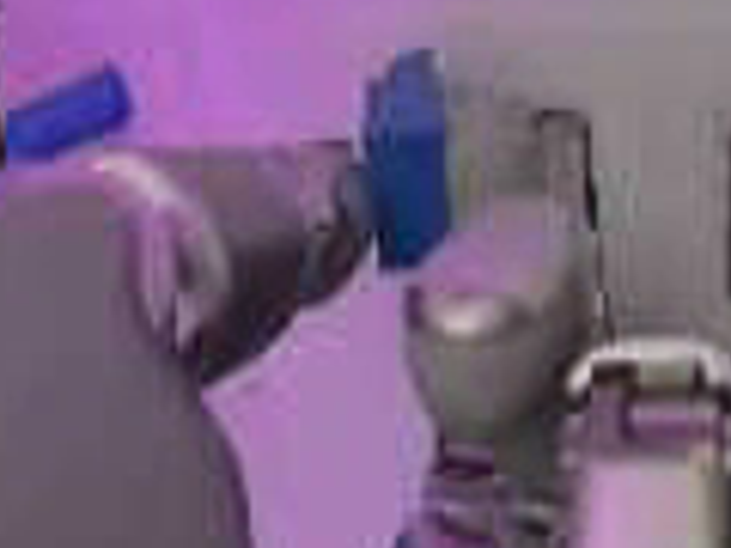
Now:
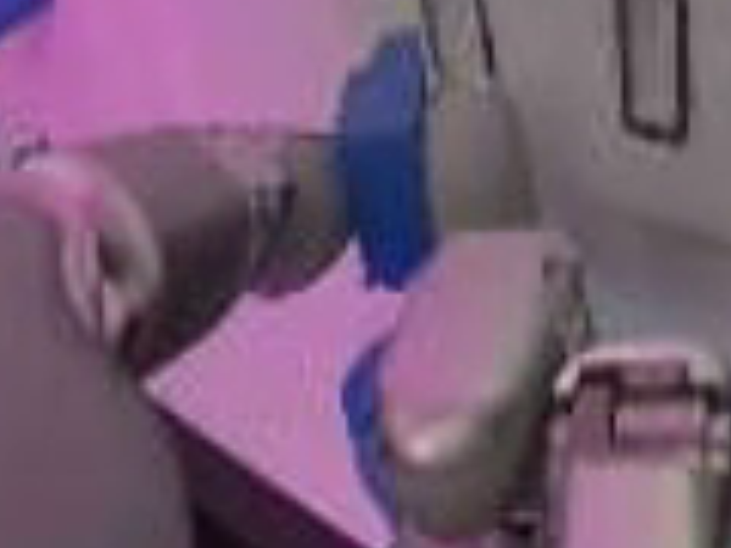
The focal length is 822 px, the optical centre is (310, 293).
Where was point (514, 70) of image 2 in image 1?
[617, 224]
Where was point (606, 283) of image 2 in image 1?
hidden
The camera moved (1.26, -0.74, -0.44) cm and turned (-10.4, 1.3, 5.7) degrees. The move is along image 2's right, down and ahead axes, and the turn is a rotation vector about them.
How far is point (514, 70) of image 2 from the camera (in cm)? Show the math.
In image 1: (617, 224)
Lens distortion: too large to triangulate
Depth by eye ≈ 14.0 cm
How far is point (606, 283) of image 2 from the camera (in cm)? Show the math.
In image 1: hidden, so can't triangulate
Depth by eye ≈ 15.7 cm
